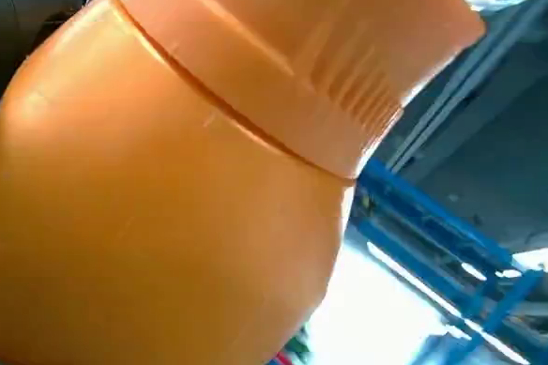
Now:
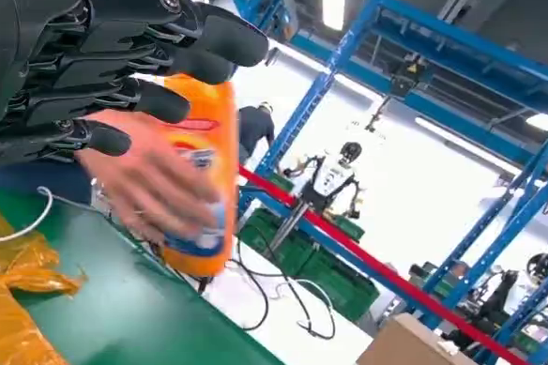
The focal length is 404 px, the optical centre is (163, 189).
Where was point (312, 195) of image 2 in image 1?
hidden
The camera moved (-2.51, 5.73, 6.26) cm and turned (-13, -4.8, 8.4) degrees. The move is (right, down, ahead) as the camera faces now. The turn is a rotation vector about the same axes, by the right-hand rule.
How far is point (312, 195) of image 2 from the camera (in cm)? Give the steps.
In image 1: hidden, so can't triangulate
Estimated depth ≈ 397.9 cm
